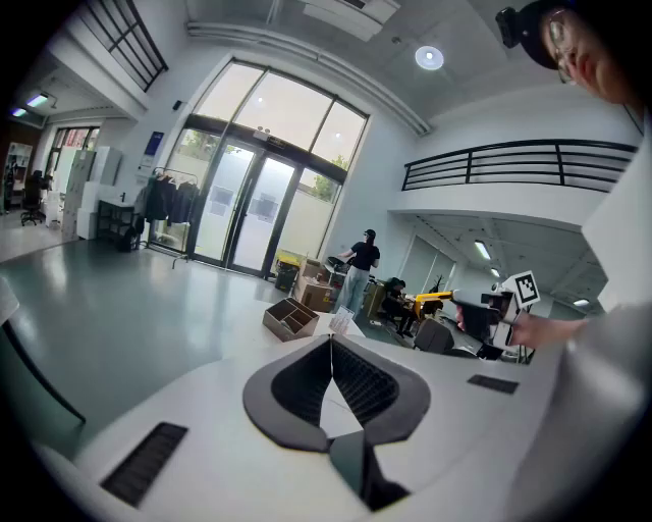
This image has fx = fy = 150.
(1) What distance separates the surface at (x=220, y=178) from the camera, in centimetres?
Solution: 237 centimetres.
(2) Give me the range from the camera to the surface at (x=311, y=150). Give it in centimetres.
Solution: 277 centimetres.
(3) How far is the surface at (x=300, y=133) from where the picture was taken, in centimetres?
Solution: 263 centimetres.
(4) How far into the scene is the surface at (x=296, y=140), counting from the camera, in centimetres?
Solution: 265 centimetres.
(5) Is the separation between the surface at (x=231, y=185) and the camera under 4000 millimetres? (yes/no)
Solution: Yes.
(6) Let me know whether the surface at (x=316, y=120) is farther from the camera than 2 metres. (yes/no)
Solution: Yes.
